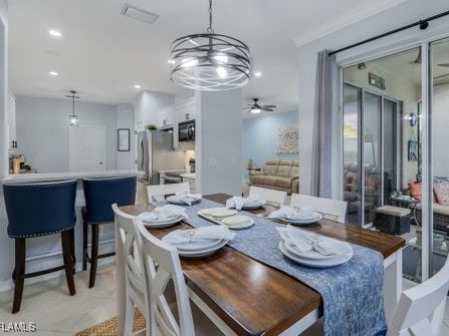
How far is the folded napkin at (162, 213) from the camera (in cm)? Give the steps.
Edge pixels: (137, 216), (185, 212)
True span ~ 31.8 cm
Span in pixels = sqrt((185 - 137)**2 + (216 - 212)**2) = 48 px
Focal length ~ 260 px
Distance from the camera = focal length * true span / span in pixels = 260 * 31.8 / 48 = 172.2 cm
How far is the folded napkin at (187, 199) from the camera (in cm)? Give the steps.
Edge pixels: (176, 194), (202, 197)
True span ~ 22.2 cm
Span in pixels = sqrt((202 - 176)**2 + (197 - 194)**2) = 26 px
Distance from the camera = focal length * true span / span in pixels = 260 * 22.2 / 26 = 222.0 cm
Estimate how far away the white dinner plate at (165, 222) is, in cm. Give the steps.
Edge pixels: (141, 222), (185, 218)
True span ~ 26.7 cm
Span in pixels = sqrt((185 - 141)**2 + (222 - 218)**2) = 44 px
Distance from the camera = focal length * true span / span in pixels = 260 * 26.7 / 44 = 157.8 cm
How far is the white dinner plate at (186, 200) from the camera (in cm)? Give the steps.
Edge pixels: (165, 199), (201, 200)
True span ~ 29.5 cm
Span in pixels = sqrt((201 - 165)**2 + (200 - 199)**2) = 36 px
Distance from the camera = focal length * true span / span in pixels = 260 * 29.5 / 36 = 213.1 cm
